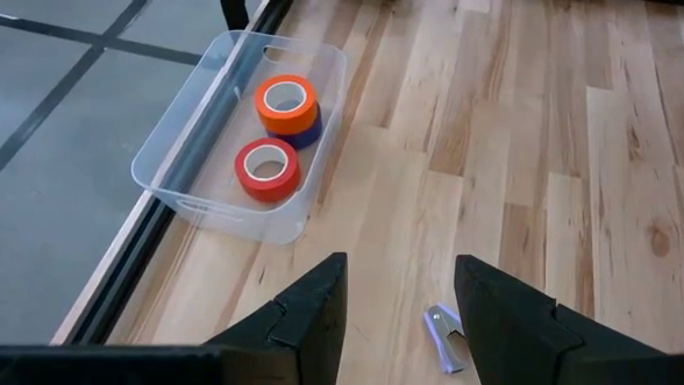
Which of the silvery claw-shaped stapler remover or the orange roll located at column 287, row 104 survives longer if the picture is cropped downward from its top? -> the silvery claw-shaped stapler remover
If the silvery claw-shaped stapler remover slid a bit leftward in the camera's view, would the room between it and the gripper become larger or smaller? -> smaller
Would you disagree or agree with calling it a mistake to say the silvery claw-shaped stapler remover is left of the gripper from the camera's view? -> agree
